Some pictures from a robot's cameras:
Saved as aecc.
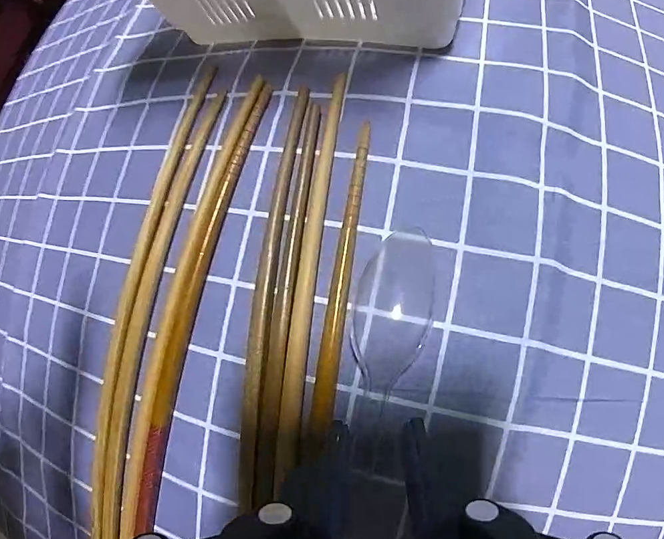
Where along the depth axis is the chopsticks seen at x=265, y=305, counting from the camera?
5.7 inches
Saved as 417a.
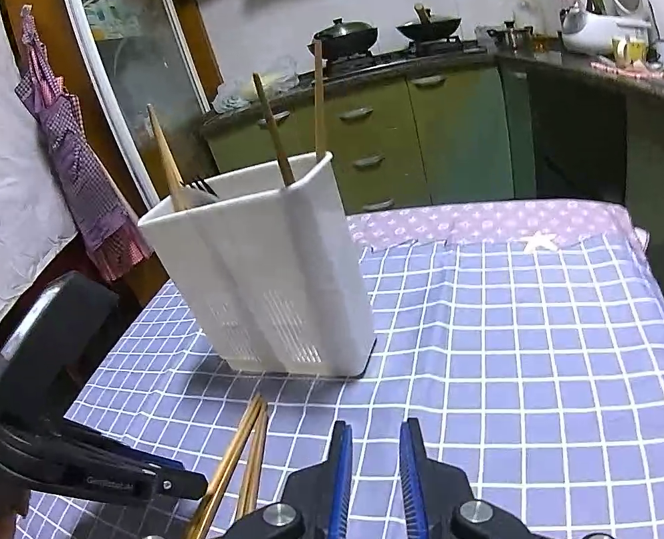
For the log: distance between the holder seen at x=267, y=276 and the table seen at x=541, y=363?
7.9 inches
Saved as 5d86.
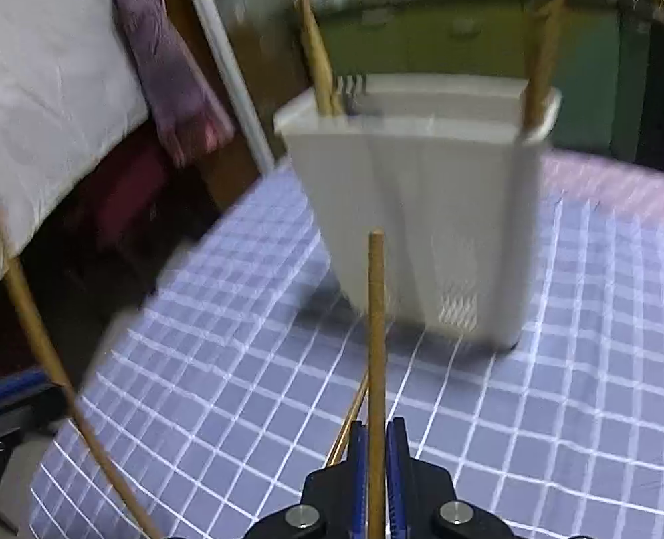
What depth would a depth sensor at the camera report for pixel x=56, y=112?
33.6 inches
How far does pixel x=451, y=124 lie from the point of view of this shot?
6.5 inches
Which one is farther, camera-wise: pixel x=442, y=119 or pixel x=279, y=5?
pixel x=279, y=5
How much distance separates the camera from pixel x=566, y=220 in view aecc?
5.0 inches
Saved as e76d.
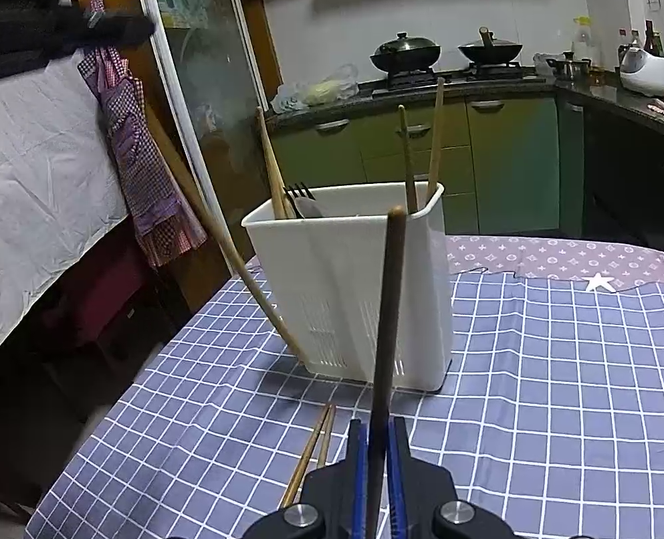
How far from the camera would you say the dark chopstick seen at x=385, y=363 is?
4.2 inches
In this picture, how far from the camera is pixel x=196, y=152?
48.7 inches
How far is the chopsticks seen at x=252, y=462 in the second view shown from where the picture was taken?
10.3 inches
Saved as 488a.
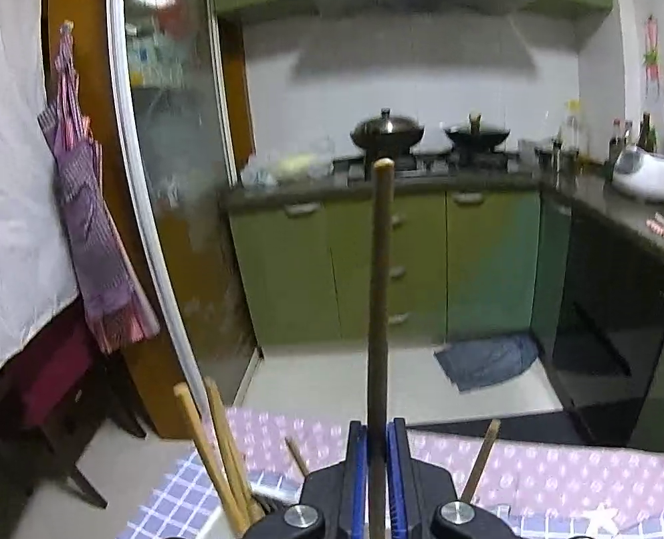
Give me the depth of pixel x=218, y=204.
65.0 inches
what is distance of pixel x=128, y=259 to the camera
45.3 inches
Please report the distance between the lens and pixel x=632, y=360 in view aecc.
4.4 inches
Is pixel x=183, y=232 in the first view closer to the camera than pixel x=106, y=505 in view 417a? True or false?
true
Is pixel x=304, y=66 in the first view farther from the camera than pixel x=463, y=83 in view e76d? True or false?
false
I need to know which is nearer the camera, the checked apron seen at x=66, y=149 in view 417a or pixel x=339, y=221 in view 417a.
pixel x=339, y=221 in view 417a
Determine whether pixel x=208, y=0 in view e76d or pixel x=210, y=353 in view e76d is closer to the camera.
pixel x=210, y=353 in view e76d
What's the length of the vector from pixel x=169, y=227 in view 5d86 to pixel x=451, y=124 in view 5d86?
60.5 inches
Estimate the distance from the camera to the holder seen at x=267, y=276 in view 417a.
10.5 inches
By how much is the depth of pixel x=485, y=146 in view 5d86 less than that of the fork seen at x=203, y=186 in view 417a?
6.1 inches
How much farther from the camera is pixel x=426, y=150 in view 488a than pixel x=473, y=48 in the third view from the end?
24.1 inches
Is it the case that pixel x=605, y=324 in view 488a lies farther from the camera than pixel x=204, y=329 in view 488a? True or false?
false
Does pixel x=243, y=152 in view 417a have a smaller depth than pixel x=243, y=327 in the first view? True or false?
false
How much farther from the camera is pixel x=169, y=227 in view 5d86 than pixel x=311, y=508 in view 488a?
57.4 inches
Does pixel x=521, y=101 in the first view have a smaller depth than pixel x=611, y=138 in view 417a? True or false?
true
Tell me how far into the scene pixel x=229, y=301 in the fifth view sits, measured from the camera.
66.4 inches
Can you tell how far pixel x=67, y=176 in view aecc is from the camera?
7.7 inches
